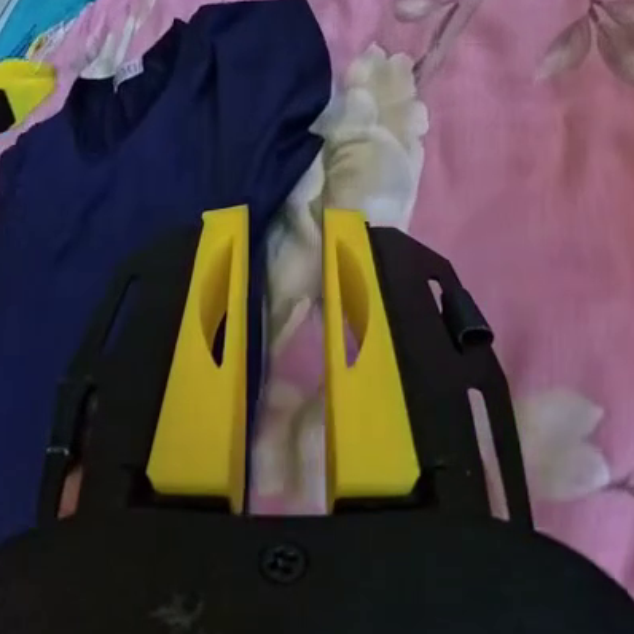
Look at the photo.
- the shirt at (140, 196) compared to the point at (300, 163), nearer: the point at (300, 163)
